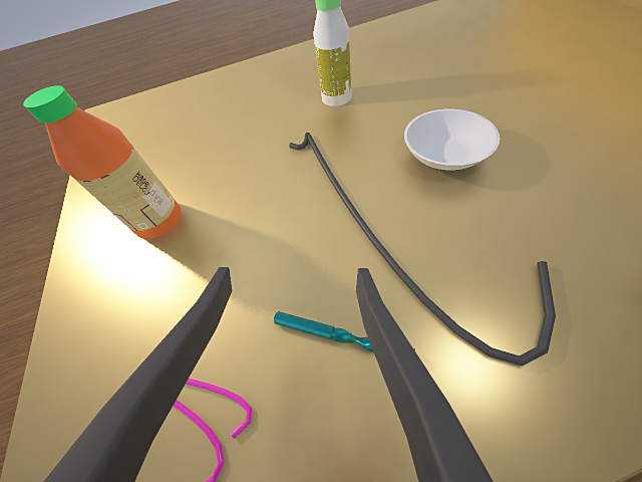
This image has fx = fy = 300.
How do the bottle at (104,164) and the bowl at (451,139) compare, which is closer to the camera?
the bottle
I need to know: is the surface at (611,186) over 200 millimetres from the camera?
yes
Which of these two is further from the camera: the surface at (93,380), the surface at (339,175)?
the surface at (339,175)
distance camera the surface at (268,152)
No need to be exact.
about 395 millimetres
Between the surface at (466,124) and the surface at (559,29), which is further from where the shot was taken?
the surface at (559,29)
The surface at (91,225) is how far from the camera? No need to be exact.
about 359 millimetres
Length of the straight line joining the surface at (339,175) and the bottle at (104,164)? No need to be exact.
about 231 millimetres
